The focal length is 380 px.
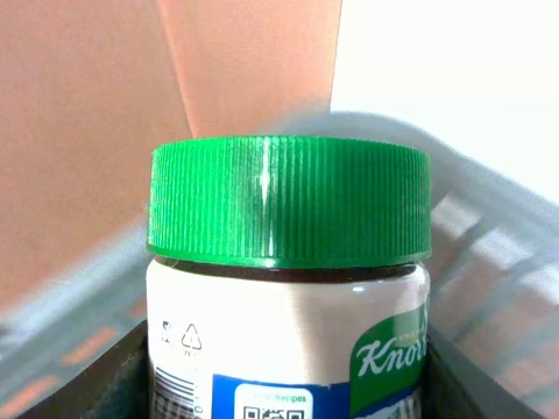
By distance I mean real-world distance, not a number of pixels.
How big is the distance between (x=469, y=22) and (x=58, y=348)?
418 millimetres

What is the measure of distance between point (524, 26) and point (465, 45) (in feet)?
0.179

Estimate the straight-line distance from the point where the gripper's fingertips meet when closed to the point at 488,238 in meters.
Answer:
0.196

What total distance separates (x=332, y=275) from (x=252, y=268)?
14mm

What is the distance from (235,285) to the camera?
0.213ft

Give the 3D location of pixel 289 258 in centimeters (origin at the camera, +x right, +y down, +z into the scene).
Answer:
(0.2, 0.8, 6.3)

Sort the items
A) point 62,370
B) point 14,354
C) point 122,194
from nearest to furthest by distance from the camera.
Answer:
1. point 14,354
2. point 62,370
3. point 122,194

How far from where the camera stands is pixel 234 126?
1.312 feet

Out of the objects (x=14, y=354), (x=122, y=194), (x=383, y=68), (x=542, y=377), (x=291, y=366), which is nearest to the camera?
(x=291, y=366)

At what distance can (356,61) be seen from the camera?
1.550 ft

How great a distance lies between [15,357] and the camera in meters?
0.172

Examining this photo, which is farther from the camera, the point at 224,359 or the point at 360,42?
the point at 360,42

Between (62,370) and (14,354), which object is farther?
(62,370)

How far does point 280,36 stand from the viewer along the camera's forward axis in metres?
0.384

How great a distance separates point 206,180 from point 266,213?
0.042ft

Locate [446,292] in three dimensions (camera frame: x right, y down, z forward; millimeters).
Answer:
(132, 66, 297)

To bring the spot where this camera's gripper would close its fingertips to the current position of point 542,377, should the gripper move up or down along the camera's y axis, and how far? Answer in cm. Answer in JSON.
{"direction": "down", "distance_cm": 8.7}

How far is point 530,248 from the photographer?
0.222 meters

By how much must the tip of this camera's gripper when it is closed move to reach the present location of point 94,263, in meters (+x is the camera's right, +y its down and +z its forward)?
(-0.091, -0.007, 0.092)

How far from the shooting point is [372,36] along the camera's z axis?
1.434 ft

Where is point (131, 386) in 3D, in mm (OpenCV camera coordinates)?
(-25, 29, 62)

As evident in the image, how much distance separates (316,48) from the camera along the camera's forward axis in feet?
1.449

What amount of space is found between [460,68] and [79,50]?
350mm

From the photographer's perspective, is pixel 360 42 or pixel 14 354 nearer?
pixel 14 354

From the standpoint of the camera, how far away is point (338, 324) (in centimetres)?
6.3

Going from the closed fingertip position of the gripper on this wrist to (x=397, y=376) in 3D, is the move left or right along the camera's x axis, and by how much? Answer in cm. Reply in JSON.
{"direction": "right", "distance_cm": 2.1}

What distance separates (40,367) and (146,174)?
190 millimetres
